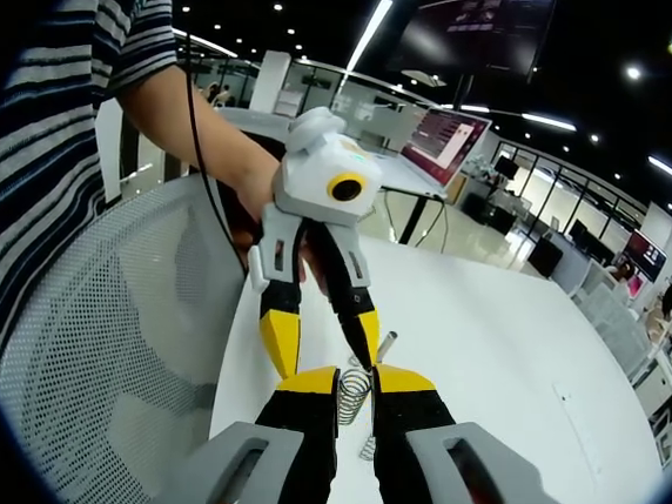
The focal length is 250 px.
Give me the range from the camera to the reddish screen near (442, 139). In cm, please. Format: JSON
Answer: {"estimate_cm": 64.5}
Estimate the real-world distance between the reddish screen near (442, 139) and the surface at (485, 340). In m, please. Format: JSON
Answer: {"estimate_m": 0.570}
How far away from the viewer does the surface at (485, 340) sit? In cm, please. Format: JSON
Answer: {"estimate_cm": 38.8}
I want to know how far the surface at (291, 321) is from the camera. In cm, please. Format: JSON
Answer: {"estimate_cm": 15.4}
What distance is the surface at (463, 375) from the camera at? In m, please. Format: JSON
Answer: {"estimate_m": 0.307}
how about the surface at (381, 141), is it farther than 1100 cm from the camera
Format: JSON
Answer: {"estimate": false}
